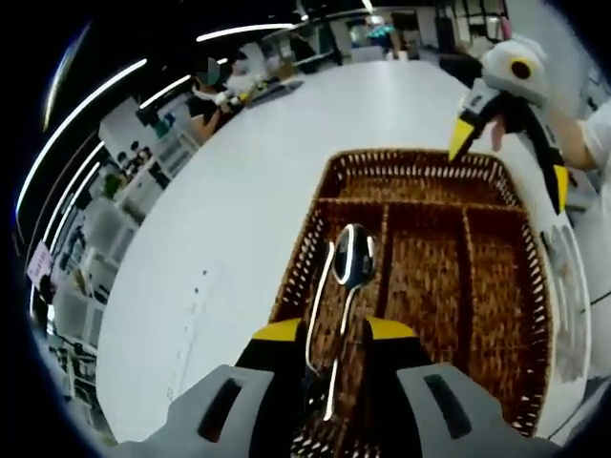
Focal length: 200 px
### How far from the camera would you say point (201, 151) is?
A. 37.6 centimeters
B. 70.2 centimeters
B

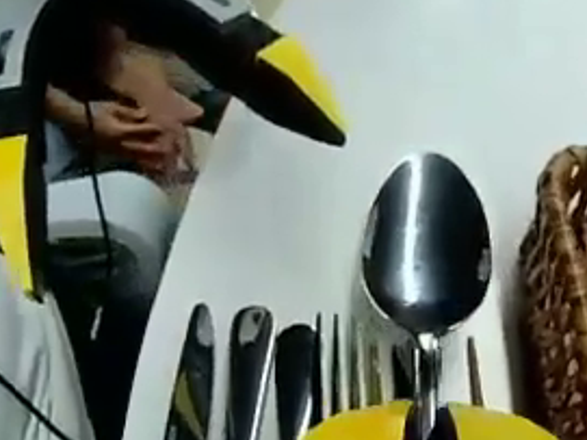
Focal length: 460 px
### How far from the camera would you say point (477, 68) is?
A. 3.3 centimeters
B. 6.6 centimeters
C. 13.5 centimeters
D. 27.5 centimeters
D

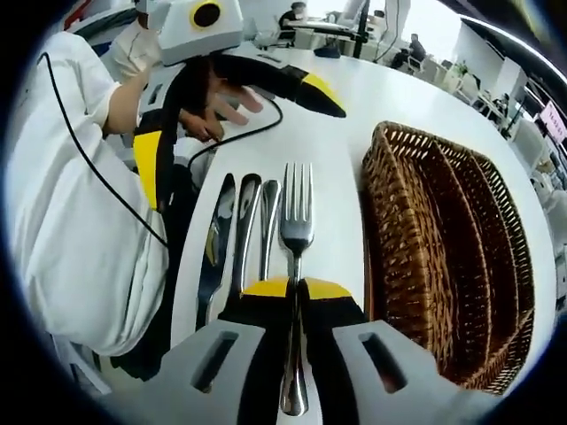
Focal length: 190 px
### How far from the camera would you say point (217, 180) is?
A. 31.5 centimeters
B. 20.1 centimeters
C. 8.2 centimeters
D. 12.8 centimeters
B

